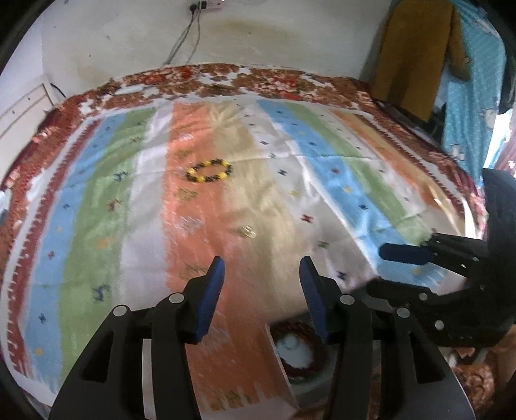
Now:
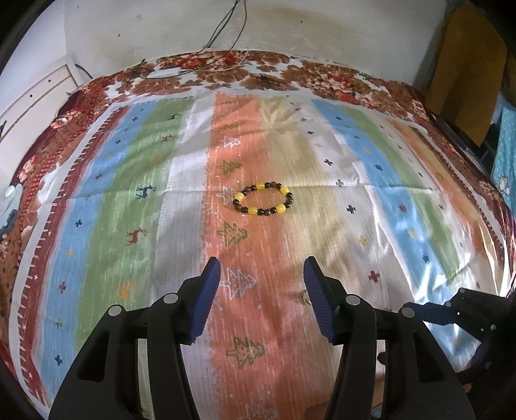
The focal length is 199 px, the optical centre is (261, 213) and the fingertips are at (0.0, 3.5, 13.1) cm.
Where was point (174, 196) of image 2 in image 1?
[142, 176]
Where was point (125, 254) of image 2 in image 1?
[104, 218]
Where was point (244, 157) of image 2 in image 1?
[195, 146]
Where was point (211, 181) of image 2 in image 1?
[169, 163]
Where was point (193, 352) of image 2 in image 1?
[154, 278]
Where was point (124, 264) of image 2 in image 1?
[103, 225]
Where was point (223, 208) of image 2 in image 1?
[178, 180]
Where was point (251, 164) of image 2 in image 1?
[200, 150]
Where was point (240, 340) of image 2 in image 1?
[190, 266]
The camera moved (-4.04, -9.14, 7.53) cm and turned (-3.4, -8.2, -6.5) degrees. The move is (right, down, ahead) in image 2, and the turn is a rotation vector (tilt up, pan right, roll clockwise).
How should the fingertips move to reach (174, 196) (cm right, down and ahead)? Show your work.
In image 1: (142, 176)
Lens distortion: too large to triangulate
Estimated depth ≈ 28.7 cm
Right of the camera ≈ -13.5 cm
Down from the camera ≈ -2.6 cm
From the fingertips = (right, down, depth) - fingertips = (-13.5, -2.6, 28.7) - (0.0, 3.5, 13.1) = (-13.5, -6.1, 15.6) cm
If I closed now, would that point be between the fingertips? no
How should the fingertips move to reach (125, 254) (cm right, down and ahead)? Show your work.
In image 1: (104, 218)
Lens distortion: too large to triangulate
Estimated depth ≈ 22.0 cm
Right of the camera ≈ -18.5 cm
Down from the camera ≈ 5.5 cm
From the fingertips = (right, down, depth) - fingertips = (-18.5, 5.5, 22.0) - (0.0, 3.5, 13.1) = (-18.5, 2.0, 8.9) cm
If I closed now, would that point be between the fingertips? no
